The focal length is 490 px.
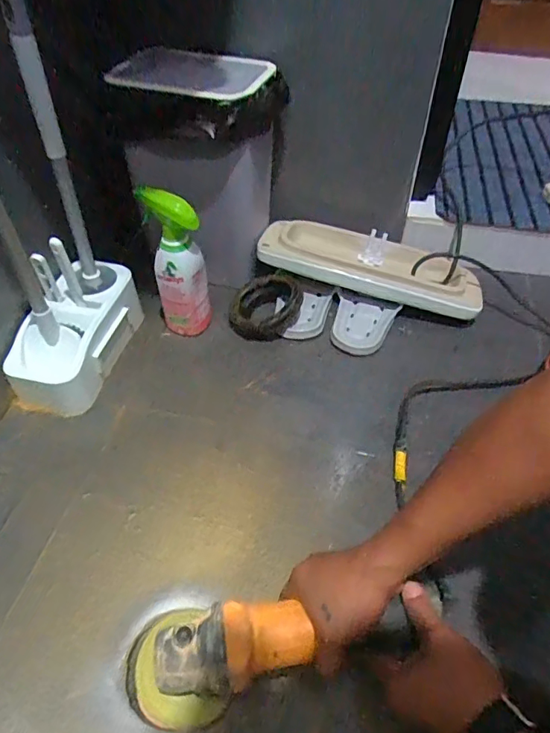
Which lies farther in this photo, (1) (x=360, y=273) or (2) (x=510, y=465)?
(1) (x=360, y=273)

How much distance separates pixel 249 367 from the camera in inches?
29.04

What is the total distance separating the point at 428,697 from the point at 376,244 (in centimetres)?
66.5

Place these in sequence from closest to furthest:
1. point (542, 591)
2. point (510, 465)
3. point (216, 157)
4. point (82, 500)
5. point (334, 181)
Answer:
point (510, 465)
point (542, 591)
point (82, 500)
point (216, 157)
point (334, 181)

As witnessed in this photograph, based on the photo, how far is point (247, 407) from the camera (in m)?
0.692

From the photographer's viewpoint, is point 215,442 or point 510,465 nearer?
point 510,465

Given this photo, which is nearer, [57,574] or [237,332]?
[57,574]

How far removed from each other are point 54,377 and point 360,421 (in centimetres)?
41.5

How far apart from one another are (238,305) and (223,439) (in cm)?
24.0

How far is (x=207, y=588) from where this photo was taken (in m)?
0.539

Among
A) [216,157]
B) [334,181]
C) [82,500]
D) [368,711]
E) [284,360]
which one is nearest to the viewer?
[368,711]

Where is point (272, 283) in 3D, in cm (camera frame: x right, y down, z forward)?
(-0.4, -13.9, 82.3)

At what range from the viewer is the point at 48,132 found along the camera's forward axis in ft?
1.875

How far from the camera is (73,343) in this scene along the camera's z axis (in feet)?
2.161

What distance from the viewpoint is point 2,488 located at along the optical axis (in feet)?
1.974

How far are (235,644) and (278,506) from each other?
20.3 centimetres

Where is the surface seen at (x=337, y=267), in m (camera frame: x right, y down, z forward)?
(0.098, -0.157, 0.776)

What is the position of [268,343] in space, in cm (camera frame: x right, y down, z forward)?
(-1.0, -3.6, 77.0)

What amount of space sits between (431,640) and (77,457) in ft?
1.515

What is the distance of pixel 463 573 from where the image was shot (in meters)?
0.545

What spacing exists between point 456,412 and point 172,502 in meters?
0.404

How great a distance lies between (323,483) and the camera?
62.7 centimetres

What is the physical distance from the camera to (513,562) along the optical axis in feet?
1.839
